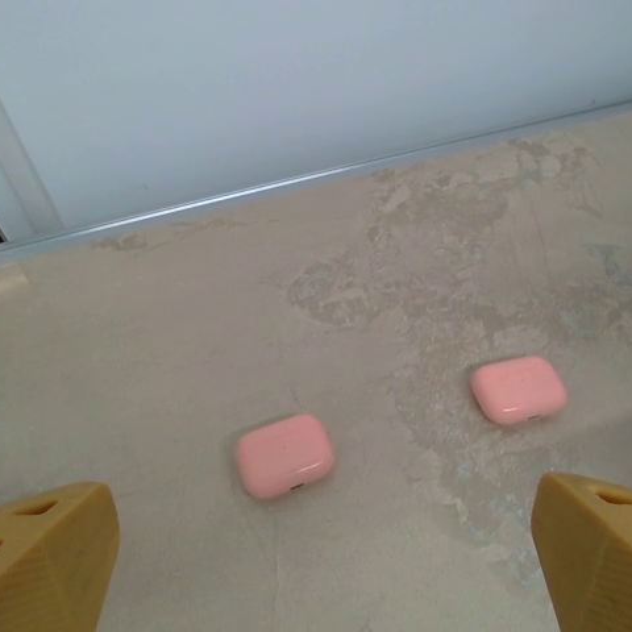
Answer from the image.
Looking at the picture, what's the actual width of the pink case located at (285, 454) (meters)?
The true width of the pink case located at (285, 454) is 0.058 m.
